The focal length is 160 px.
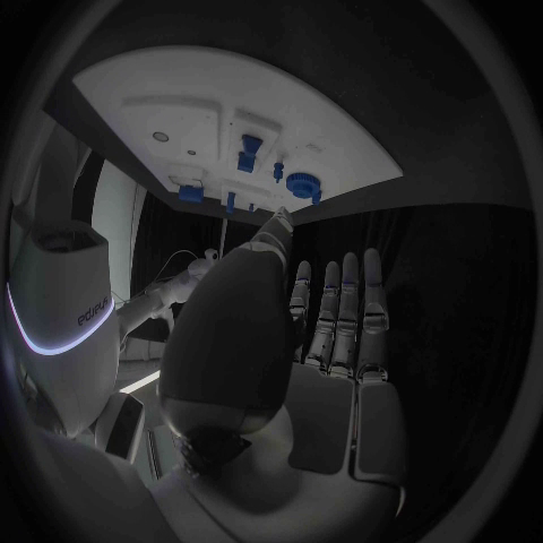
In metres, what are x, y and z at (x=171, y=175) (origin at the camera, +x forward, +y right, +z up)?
(0.236, -0.195, 0.147)

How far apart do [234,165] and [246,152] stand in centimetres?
7.8

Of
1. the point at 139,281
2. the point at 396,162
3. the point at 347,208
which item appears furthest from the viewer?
the point at 139,281

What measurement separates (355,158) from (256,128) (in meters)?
0.13

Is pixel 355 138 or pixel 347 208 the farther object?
pixel 347 208

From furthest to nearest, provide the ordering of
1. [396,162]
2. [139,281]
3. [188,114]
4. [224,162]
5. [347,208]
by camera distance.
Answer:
[139,281]
[347,208]
[224,162]
[396,162]
[188,114]

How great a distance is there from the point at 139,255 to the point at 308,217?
2016 mm

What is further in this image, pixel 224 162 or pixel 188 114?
pixel 224 162

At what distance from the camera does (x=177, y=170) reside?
0.24 m

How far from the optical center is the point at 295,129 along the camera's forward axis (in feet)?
0.47

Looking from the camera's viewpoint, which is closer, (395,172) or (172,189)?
(395,172)

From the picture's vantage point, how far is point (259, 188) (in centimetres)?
33.3

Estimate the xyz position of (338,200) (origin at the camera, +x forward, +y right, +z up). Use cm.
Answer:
(30.8, 14.1, 12.5)

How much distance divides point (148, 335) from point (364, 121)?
7.004ft

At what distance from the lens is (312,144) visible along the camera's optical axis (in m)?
0.16

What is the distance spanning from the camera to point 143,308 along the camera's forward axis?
522 millimetres

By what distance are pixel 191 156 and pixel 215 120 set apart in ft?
0.32

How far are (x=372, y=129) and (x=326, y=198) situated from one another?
195mm

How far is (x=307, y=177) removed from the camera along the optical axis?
232mm

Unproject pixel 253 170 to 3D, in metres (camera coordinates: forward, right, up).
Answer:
(0.233, -0.033, 0.134)

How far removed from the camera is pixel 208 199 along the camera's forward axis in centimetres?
49.4

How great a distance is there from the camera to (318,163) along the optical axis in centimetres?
19.5

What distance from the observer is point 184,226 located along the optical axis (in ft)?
4.87
